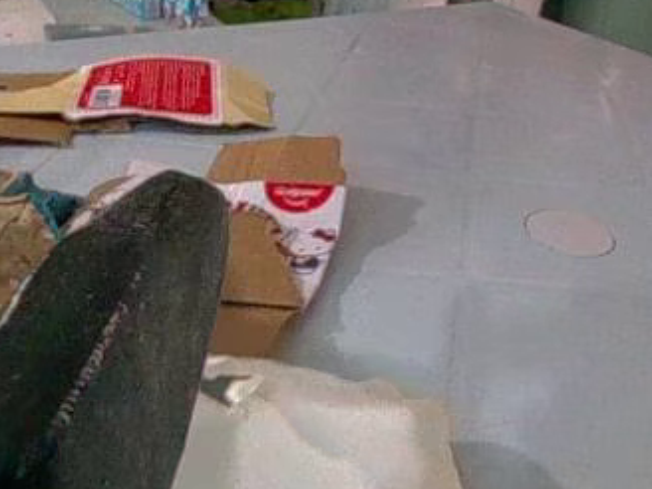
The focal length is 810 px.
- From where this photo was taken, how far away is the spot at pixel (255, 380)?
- 276 millimetres, roughly.
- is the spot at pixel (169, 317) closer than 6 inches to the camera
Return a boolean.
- True
